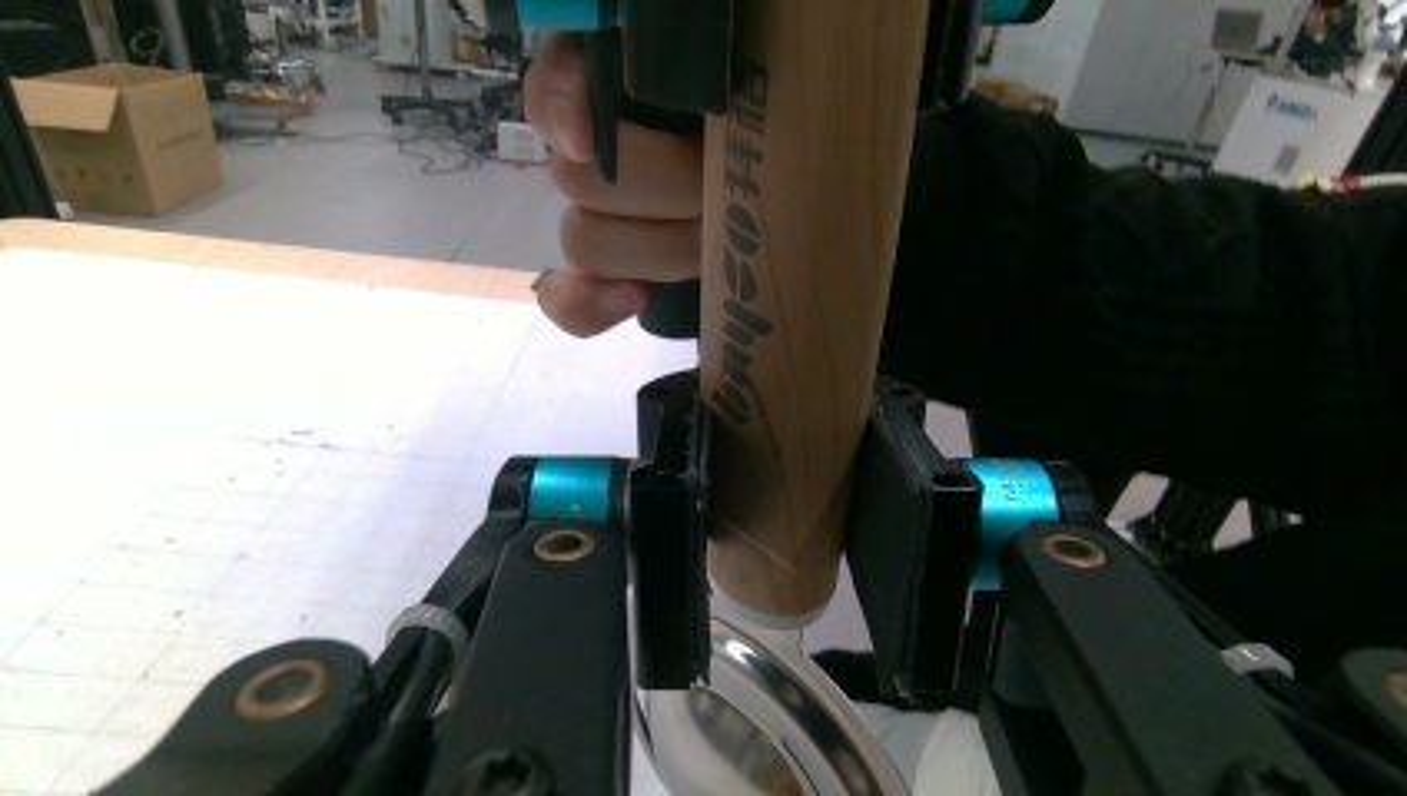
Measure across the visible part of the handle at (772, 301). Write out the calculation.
Physical span ≈ 2.1 cm
Opposite edges: (706, 292), (880, 317)
Span in pixels = √((880 − 706)² + (317 − 292)²) = 176 px
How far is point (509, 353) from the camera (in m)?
0.47
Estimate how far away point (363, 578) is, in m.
0.29
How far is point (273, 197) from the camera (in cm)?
240.0
